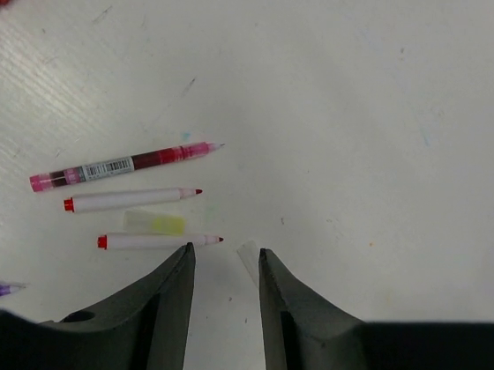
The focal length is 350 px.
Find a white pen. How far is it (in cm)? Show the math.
Position in the image: (124, 198)
Opposite edges: (64, 205), (201, 192)
Apparent size = sqrt((201 - 64)^2 + (205 - 192)^2) = 138 px
True size ≈ 8.8 cm
Distance from the camera = focal length * true size / apparent size = 350 * 8.8 / 138 = 22.3 cm
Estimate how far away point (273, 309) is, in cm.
9.4
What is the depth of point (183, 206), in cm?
24.6
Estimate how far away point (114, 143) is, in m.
0.219
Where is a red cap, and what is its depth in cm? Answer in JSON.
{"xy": [101, 242], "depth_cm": 22.3}
